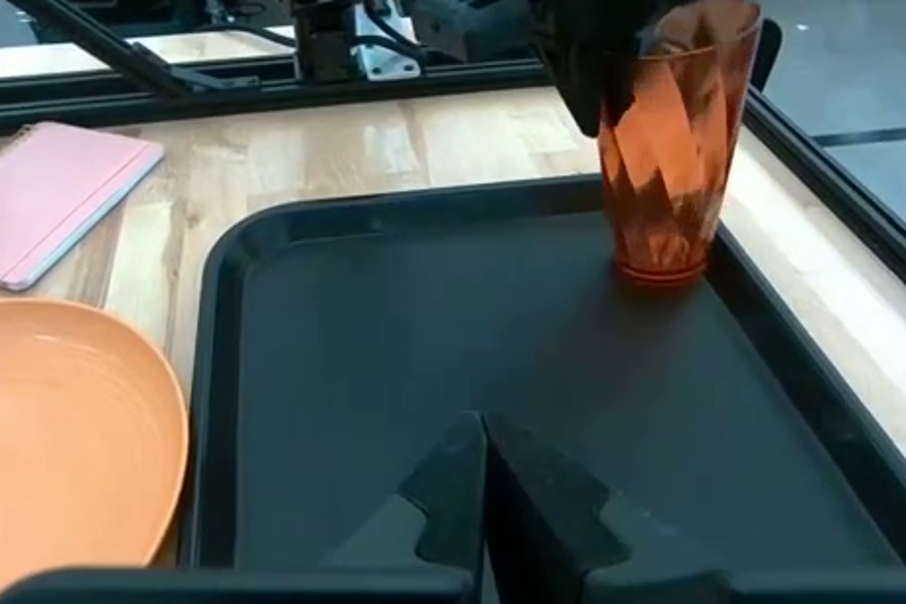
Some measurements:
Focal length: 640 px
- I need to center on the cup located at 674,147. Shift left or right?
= right
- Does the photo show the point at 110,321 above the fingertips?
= yes
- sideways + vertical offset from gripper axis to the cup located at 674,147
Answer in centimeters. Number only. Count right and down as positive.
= (13.2, -2.5)
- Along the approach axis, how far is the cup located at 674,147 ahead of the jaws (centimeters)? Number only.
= 27.1
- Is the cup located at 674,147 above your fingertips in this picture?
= yes
